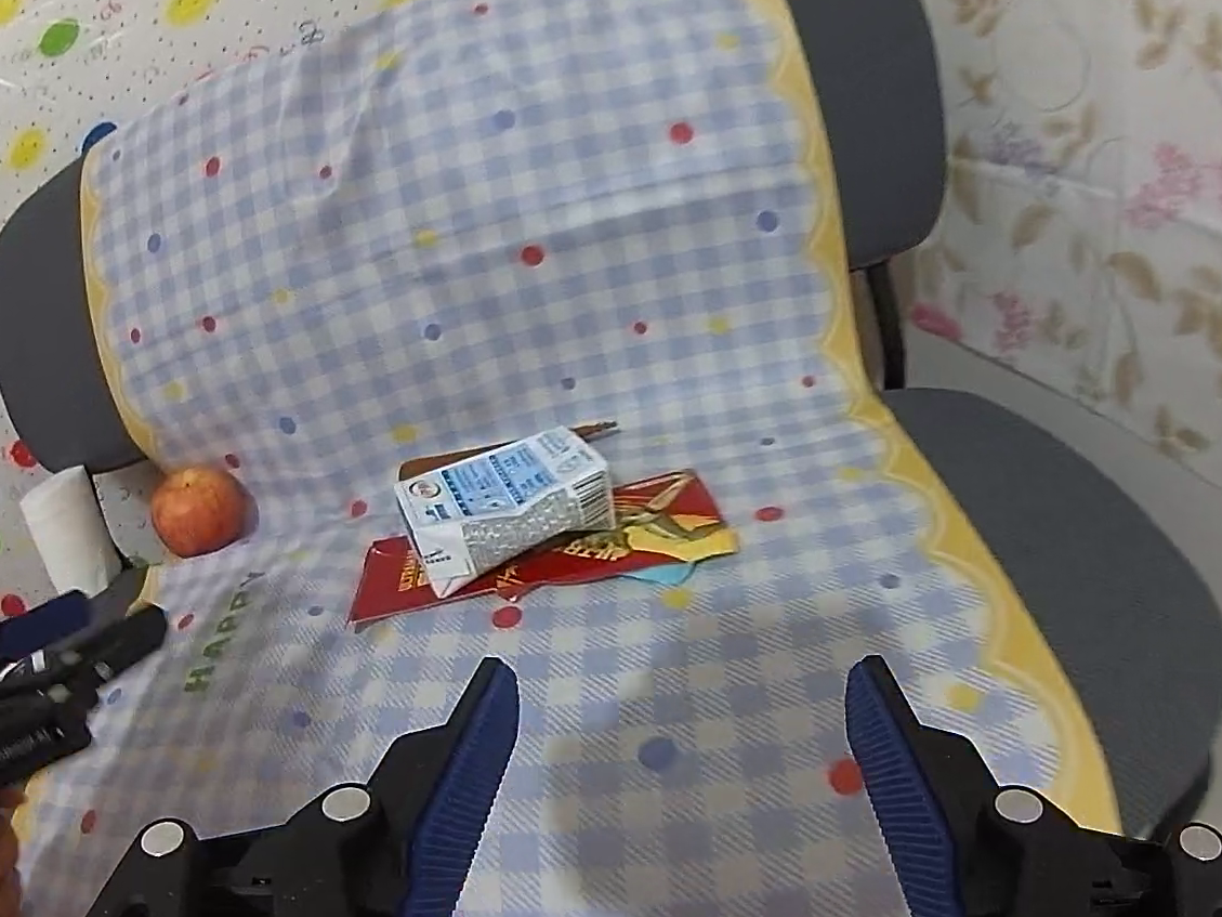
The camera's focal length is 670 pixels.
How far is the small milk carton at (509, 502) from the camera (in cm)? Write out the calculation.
True size ≈ 10.4 cm
Endpoints: (411, 543), (606, 462)
Size in pixels = √((606 − 411)² + (543 − 462)²) = 211 px
Distance = focal length × true size / size in pixels = 670 × 10.4 / 211 = 33.0 cm
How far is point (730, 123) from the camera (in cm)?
38.9
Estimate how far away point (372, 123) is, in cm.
35.8
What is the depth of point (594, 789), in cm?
23.2
